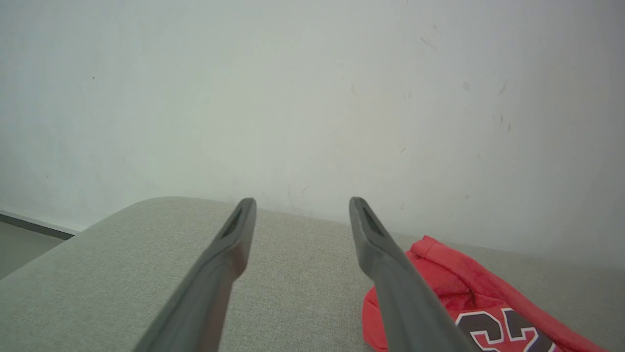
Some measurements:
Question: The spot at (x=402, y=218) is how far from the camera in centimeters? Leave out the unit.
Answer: 54.7

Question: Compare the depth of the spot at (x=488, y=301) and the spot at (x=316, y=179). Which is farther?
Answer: spot at (x=316, y=179)

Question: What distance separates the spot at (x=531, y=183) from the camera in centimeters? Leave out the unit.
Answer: 46.8

